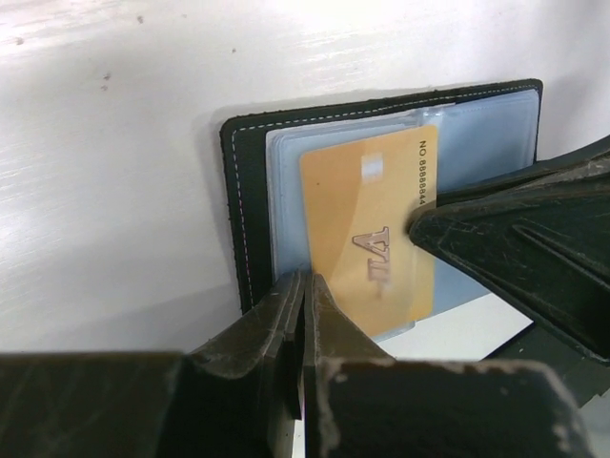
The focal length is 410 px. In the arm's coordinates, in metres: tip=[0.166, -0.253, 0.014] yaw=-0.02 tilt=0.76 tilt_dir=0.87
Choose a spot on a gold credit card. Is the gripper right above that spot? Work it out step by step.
Gold credit card: at (367, 176)
Where the gripper would land: (296, 272)
Gap right in the image: about 0.024 m
Gap up in the image: about 0.035 m
Image right, in the arm's axes = (cos(yaw), sin(yaw)) = (cos(-0.02), sin(-0.02)) = (1.000, -0.020)
Image up, in the arm's axes = (-sin(yaw), cos(yaw)) = (0.020, 1.000)
Move = gap right * image right + gap up * image up = 0.024 * (1.000, -0.020) + 0.035 * (0.020, 1.000) = (0.025, 0.035) m
Target = tip + move = (0.166, -0.253) + (0.025, 0.035) = (0.191, -0.218) m
Length of the move = sqrt(0.025^2 + 0.035^2) = 0.043 m
Lined up (within 0.02 m)? 0.043 >= 0.02, so no
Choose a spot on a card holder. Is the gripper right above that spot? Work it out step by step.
Card holder: at (485, 114)
Where the gripper would land: (296, 272)
Gap right in the image: about 0.083 m
Gap up in the image: about 0.056 m
Image right, in the arm's axes = (cos(yaw), sin(yaw)) = (cos(-0.02), sin(-0.02)) = (1.000, -0.020)
Image up, in the arm's axes = (-sin(yaw), cos(yaw)) = (0.020, 1.000)
Move = gap right * image right + gap up * image up = 0.083 * (1.000, -0.020) + 0.056 * (0.020, 1.000) = (0.084, 0.054) m
Target = tip + move = (0.166, -0.253) + (0.084, 0.054) = (0.250, -0.199) m
Length of the move = sqrt(0.084^2 + 0.054^2) = 0.100 m
Lined up (within 0.02 m)? 0.100 >= 0.02, so no
